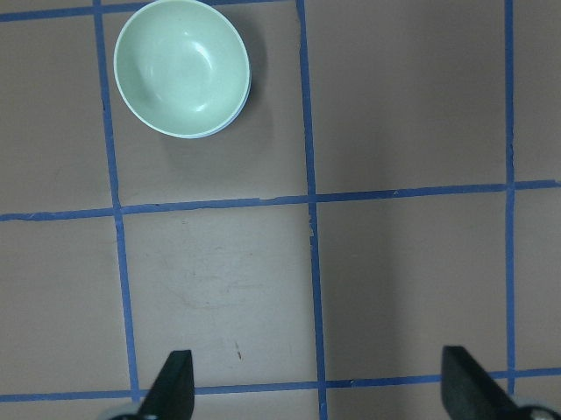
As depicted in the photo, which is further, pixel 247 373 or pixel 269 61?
pixel 247 373

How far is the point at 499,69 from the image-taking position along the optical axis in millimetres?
481

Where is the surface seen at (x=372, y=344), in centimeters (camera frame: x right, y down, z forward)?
(11.3, 16.8, 51.5)

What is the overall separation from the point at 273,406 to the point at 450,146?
39.6cm

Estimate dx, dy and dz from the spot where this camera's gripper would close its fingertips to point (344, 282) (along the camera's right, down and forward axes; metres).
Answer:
(0.065, 0.031, 0.348)

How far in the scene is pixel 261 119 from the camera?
1.613 feet

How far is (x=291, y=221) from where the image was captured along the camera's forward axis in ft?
1.65

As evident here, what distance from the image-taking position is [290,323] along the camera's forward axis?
51.4 centimetres

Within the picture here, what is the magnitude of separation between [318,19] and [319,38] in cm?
2.1

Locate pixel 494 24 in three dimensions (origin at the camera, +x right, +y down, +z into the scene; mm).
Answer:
(250, -220, 477)

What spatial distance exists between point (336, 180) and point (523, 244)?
24.5cm

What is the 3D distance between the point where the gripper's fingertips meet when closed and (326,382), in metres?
0.40

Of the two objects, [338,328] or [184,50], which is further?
[338,328]

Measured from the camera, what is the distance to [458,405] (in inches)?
5.18

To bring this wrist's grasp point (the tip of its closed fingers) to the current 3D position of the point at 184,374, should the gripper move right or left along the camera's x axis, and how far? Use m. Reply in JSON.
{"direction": "left", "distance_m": 0.045}

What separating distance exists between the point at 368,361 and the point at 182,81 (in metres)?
0.41

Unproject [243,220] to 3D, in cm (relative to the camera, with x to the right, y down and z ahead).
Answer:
(-4.9, 1.0, 50.3)

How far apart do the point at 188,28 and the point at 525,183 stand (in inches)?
17.17

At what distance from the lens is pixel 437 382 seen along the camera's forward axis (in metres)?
0.52

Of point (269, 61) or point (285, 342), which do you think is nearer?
point (269, 61)

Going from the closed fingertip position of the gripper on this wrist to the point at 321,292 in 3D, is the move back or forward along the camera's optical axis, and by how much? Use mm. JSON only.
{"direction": "forward", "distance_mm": 350}

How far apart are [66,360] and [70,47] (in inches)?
15.44

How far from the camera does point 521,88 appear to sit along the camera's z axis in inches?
19.02

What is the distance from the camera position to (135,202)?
0.50 m

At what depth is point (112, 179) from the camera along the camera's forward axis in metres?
0.50
